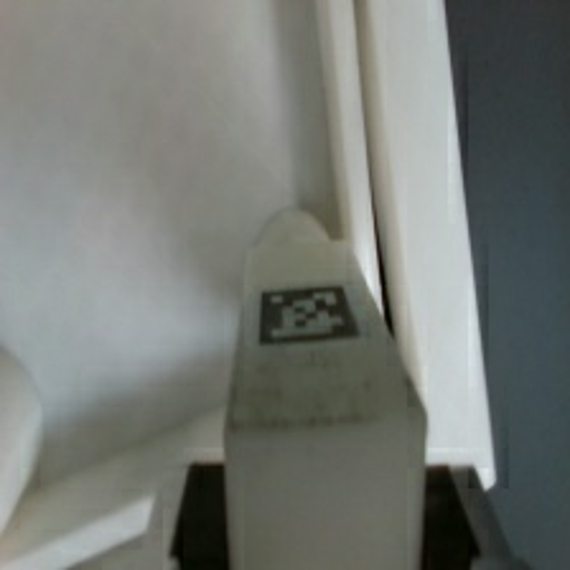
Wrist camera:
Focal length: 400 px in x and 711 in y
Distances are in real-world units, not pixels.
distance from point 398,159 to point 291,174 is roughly 0.04 m
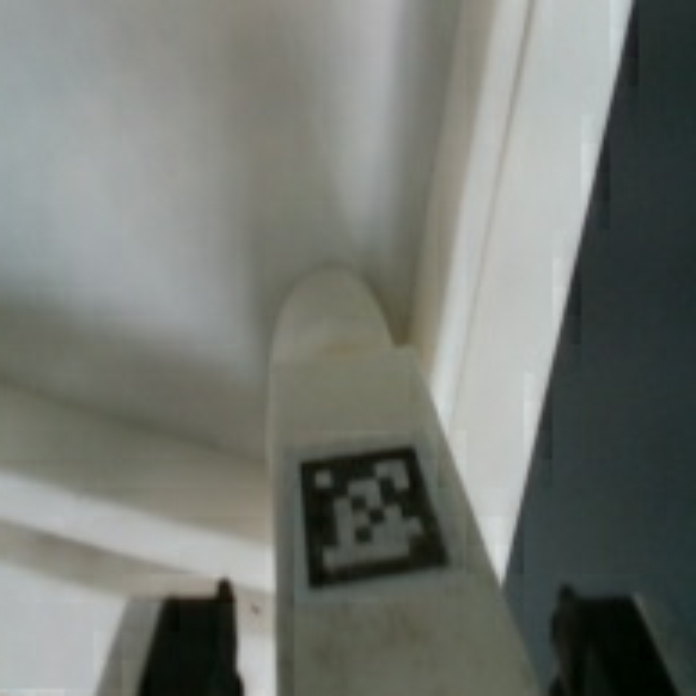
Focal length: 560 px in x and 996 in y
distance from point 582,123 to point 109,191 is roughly 0.11 m
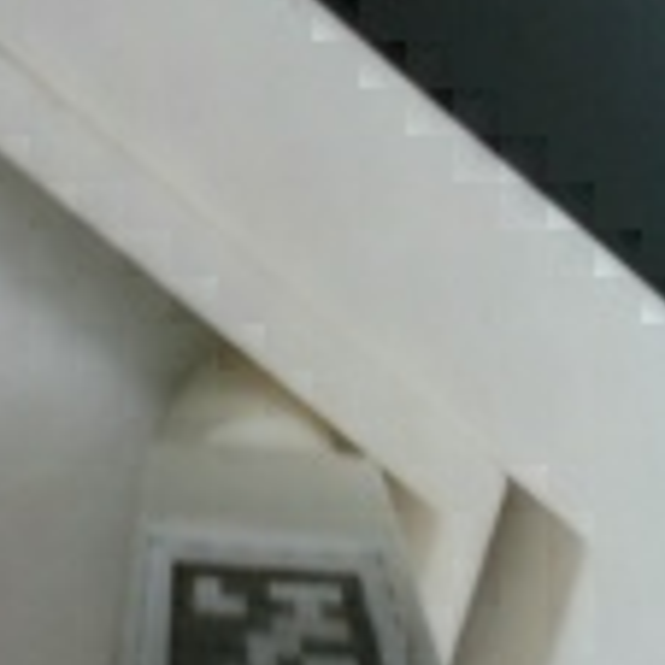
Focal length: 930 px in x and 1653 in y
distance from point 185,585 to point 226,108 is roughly 0.04 m
